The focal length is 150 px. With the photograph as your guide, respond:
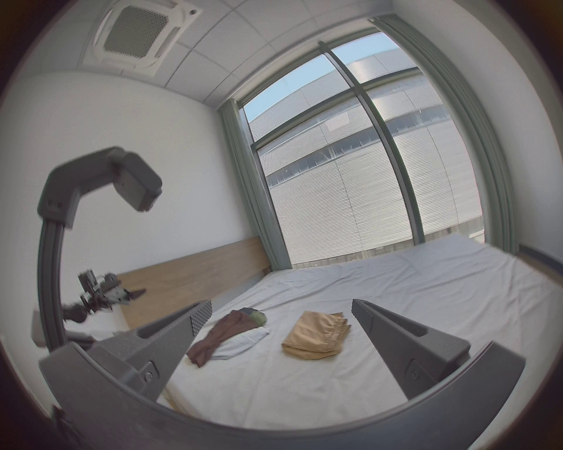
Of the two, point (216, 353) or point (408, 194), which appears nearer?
point (216, 353)

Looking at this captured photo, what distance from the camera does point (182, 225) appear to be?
3.777ft

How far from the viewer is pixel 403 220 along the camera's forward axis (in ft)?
3.940

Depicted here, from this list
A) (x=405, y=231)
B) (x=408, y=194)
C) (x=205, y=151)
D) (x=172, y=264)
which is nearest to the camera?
(x=172, y=264)

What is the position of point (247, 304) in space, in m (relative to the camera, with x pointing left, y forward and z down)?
(0.252, 1.053, 0.594)

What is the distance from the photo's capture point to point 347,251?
4.856 feet

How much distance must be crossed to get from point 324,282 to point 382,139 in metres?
1.390

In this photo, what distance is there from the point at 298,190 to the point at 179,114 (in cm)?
171.6

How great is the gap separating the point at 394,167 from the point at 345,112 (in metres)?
0.781

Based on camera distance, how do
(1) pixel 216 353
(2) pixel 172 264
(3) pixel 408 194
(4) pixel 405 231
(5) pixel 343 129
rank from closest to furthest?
(1) pixel 216 353
(2) pixel 172 264
(3) pixel 408 194
(4) pixel 405 231
(5) pixel 343 129

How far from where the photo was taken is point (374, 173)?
1290mm

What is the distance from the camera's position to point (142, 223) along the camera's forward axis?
34.34 inches

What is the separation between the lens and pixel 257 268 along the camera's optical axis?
1.634m

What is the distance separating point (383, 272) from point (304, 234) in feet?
3.131

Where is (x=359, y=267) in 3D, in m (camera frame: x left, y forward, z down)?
(-0.623, 1.110, 0.341)

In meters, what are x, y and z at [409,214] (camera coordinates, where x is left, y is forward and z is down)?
(-1.180, 1.134, -0.103)

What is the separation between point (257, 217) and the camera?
1.788 m

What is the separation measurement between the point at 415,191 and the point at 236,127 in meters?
2.175

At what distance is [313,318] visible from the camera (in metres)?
0.631

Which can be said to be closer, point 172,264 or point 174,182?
point 172,264

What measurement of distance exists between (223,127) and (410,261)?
8.900ft

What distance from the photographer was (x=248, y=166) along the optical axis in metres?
1.760

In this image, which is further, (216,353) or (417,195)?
(417,195)
